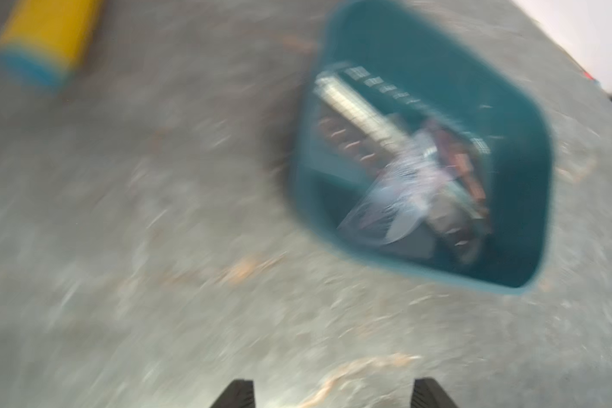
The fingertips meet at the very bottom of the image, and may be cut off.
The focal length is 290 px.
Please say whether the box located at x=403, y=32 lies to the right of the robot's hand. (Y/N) Y
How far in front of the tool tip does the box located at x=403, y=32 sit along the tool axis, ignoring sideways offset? About 0.184 m
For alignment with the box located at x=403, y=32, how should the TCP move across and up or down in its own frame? 0.056 m right and 0.112 m up
